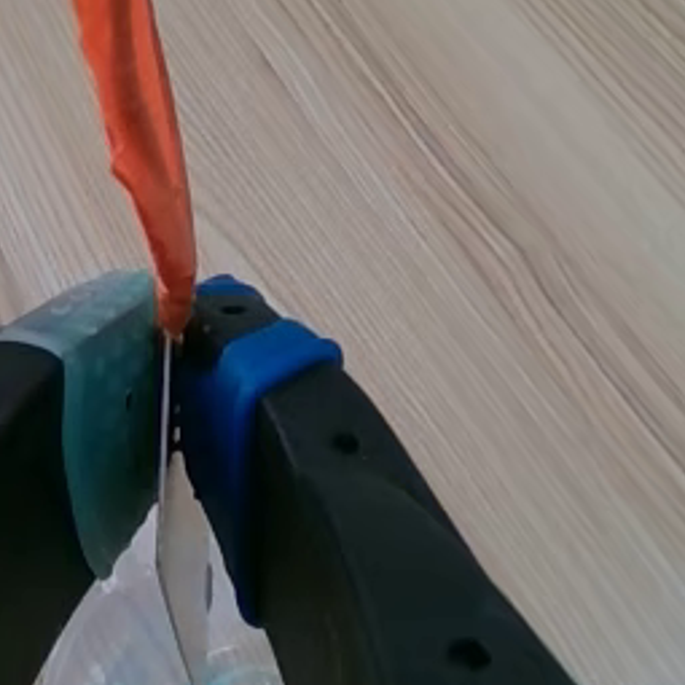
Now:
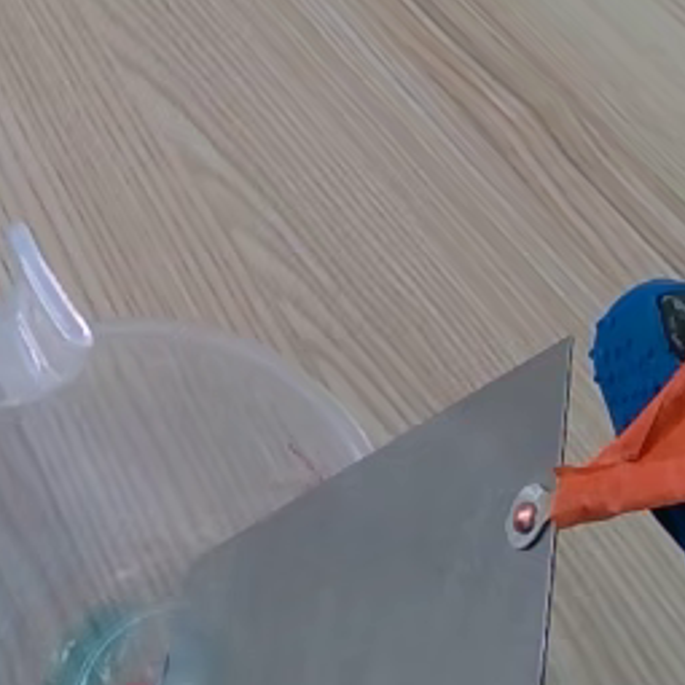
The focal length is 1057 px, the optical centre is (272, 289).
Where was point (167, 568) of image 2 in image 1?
[246, 638]
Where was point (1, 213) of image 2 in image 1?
hidden
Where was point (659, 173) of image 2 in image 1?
[618, 309]
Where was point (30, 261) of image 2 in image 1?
hidden
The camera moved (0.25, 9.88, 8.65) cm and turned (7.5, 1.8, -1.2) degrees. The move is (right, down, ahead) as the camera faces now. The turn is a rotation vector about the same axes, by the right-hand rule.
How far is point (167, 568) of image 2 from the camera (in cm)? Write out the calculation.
Same point in image 1: (246, 638)
Lens distortion: small
Without the rotation = (246, 638) rotated by (-7.5, -1.8, 1.2) degrees = (201, 799)
Shift in y = 799 − 568 = 231 px
Pixels from centre = 799 − 289 = 510 px
Depth = (focal length × move down − pixels from centre × move ahead) / shift = (1057 × 9.88 − 510 × 8.65) / 231 = (10443.16 − 4411.5) / 231 = 6031.66 / 231 = 26.1 cm
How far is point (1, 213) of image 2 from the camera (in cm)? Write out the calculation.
Same point in image 1: hidden, so can't triangulate
Depth ≈ 32.4 cm
